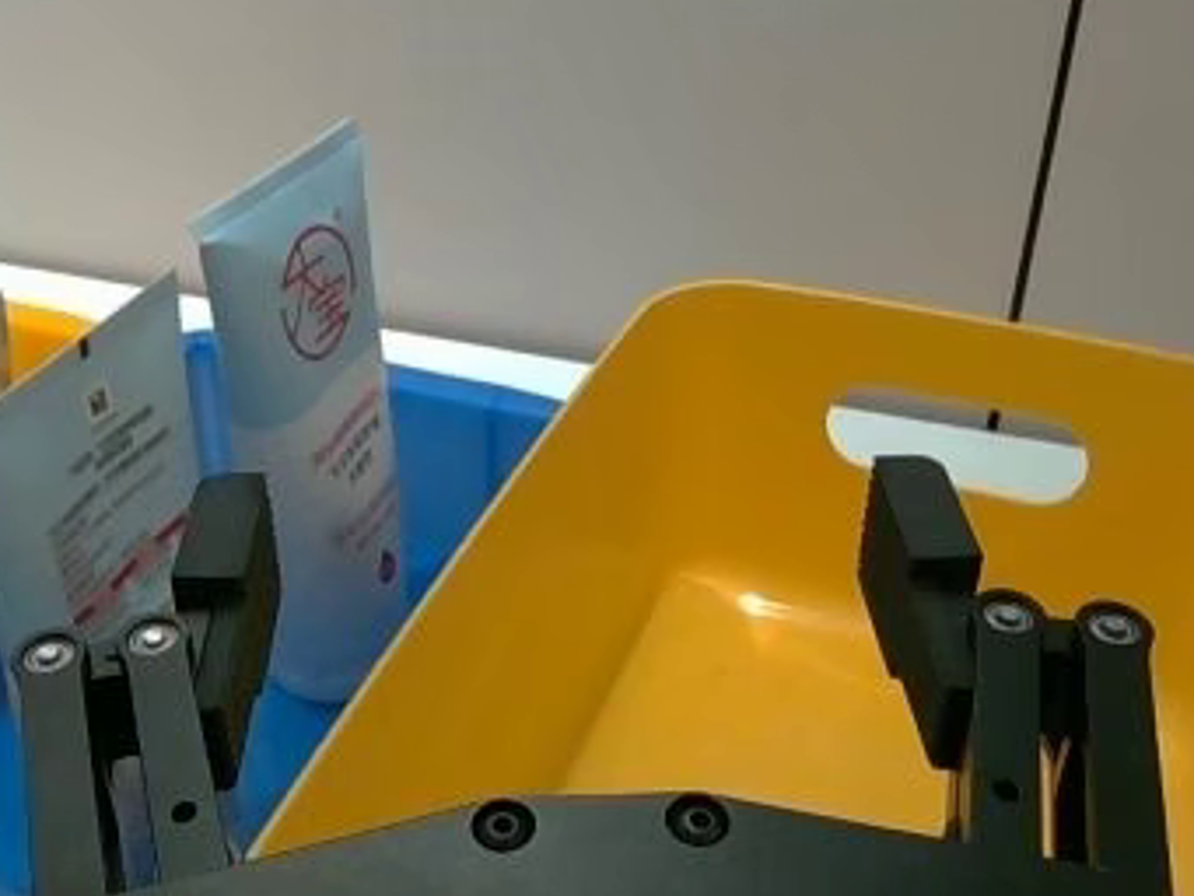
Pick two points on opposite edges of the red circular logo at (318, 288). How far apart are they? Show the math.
True size ≈ 3.7 cm
Edge pixels: (318, 225), (318, 358)
Apparent size = 358 − 225 = 133 px
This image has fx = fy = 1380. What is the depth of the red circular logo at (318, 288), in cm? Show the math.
Depth = focal length × true size ÷ apparent size = 1380 × 3.7 ÷ 133 = 38.4 cm
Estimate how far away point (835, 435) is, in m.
0.595
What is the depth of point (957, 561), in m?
0.165
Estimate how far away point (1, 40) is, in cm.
67.5
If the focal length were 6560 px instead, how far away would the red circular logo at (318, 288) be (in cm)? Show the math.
Depth = focal length × true size ÷ apparent size = 6560 × 3.7 ÷ 133 = 182.5 cm
